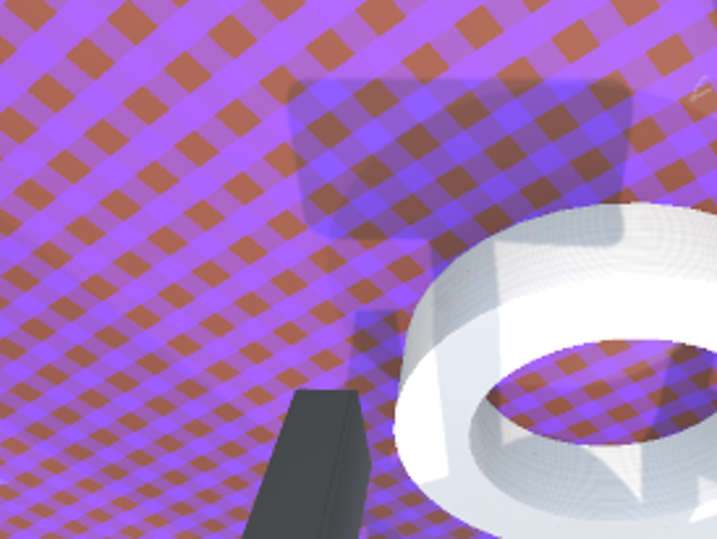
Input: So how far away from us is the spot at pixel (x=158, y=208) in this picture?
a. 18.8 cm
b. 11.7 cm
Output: a
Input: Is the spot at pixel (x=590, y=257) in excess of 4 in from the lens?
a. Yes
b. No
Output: a
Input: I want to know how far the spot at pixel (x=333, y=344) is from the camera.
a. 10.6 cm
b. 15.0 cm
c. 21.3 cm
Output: c
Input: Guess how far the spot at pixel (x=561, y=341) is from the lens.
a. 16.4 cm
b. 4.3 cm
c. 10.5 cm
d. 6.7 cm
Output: a
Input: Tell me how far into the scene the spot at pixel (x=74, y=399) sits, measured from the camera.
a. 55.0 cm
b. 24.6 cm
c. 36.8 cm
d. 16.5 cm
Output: b
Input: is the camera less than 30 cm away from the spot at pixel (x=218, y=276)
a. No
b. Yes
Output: b
